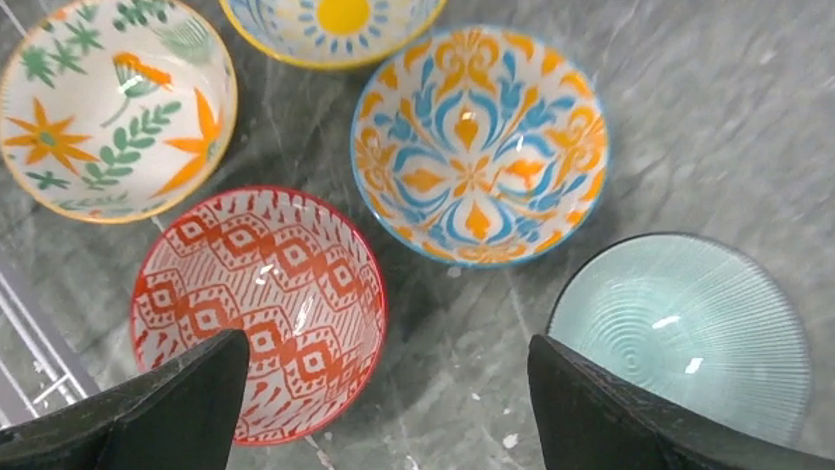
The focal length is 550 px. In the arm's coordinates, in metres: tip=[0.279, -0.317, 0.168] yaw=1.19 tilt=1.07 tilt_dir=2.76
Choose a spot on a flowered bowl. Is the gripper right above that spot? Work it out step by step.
Flowered bowl: pixel (118, 107)
Where the gripper would land: (401, 369)
Gap right in the image ≈ -0.162 m
Gap up in the image ≈ 0.147 m
Image right, in the arm's axes = (cos(yaw), sin(yaw)) = (cos(1.19), sin(1.19)) = (0.372, 0.928)
Image up, in the arm's axes = (-sin(yaw), cos(yaw)) = (-0.928, 0.372)
Move = gap right × image right + gap up × image up = -0.162 × (0.372, 0.928) + 0.147 × (-0.928, 0.372) = (-0.197, -0.096) m
Target = tip + move = (0.279, -0.317) + (-0.197, -0.096) = (0.082, -0.413) m
Length of the move = √((-0.197)² + (-0.096)²) = 0.219 m
Lined up (within 0.02 m)? 0.219 ≥ 0.02, so no
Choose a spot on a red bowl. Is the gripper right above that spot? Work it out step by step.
Red bowl: pixel (267, 260)
Where the gripper would land: (401, 369)
Gap right in the image ≈ -0.071 m
Gap up in the image ≈ 0.056 m
Image right, in the arm's axes = (cos(yaw), sin(yaw)) = (cos(1.19), sin(1.19)) = (0.372, 0.928)
Image up, in the arm's axes = (-sin(yaw), cos(yaw)) = (-0.928, 0.372)
Move = gap right × image right + gap up × image up = -0.071 × (0.372, 0.928) + 0.056 × (-0.928, 0.372) = (-0.078, -0.045) m
Target = tip + move = (0.279, -0.317) + (-0.078, -0.045) = (0.201, -0.362) m
Length of the move = √((-0.078)² + (-0.045)²) = 0.090 m
Lined up (within 0.02 m)? 0.090 ≥ 0.02, so no
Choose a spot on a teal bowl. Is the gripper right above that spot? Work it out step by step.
Teal bowl: pixel (674, 312)
Where the gripper would land: (401, 369)
Gap right in the image ≈ 0.140 m
Gap up in the image ≈ 0.028 m
Image right, in the arm's axes = (cos(yaw), sin(yaw)) = (cos(1.19), sin(1.19)) = (0.372, 0.928)
Image up, in the arm's axes = (-sin(yaw), cos(yaw)) = (-0.928, 0.372)
Move = gap right × image right + gap up × image up = 0.140 × (0.372, 0.928) + 0.028 × (-0.928, 0.372) = (0.026, 0.140) m
Target = tip + move = (0.279, -0.317) + (0.026, 0.140) = (0.305, -0.177) m
Length of the move = √(0.026² + 0.140²) = 0.142 m
Lined up (within 0.02 m)? 0.142 ≥ 0.02, so no
